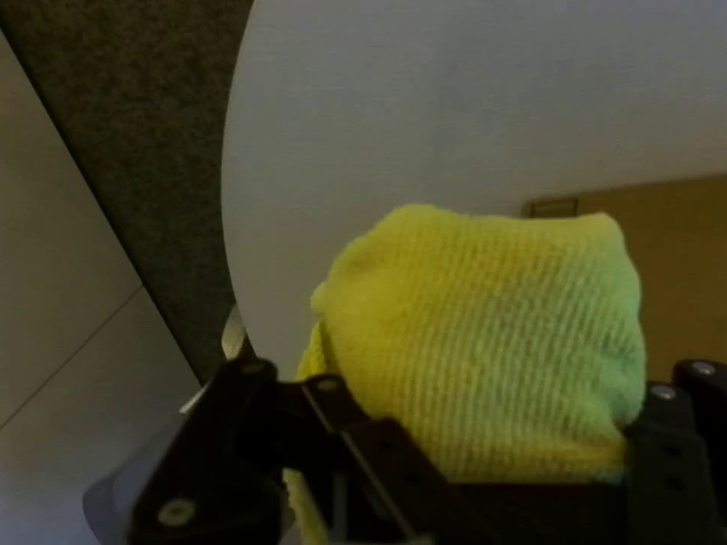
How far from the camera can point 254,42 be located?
51.1 cm

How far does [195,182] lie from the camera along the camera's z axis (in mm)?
1724

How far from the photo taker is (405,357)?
12.1cm

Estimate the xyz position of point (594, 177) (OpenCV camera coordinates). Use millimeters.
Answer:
(201, -83, 495)

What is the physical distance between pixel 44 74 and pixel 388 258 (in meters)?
1.878

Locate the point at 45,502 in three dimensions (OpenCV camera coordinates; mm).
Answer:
(-1004, 725, 1706)

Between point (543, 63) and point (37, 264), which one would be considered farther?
point (37, 264)

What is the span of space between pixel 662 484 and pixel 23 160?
1922 mm

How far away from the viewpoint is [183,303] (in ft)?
7.164

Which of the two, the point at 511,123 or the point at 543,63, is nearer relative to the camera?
the point at 543,63

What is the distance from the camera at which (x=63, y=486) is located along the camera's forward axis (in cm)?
177.7

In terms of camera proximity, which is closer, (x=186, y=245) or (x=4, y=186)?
(x=4, y=186)

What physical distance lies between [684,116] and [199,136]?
1.395 metres

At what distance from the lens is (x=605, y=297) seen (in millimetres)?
123

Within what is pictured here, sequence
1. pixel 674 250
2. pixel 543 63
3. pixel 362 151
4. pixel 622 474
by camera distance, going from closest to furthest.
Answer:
pixel 622 474
pixel 674 250
pixel 543 63
pixel 362 151

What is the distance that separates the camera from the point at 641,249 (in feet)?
1.389

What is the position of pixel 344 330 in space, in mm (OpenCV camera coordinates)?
(-5, 14, 136)

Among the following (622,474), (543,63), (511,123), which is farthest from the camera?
(511,123)

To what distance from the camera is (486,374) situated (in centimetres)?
11.7

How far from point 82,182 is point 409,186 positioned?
5.425ft

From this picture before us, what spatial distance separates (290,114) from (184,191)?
1322 millimetres

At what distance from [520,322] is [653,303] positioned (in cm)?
30.2

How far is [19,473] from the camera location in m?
1.623
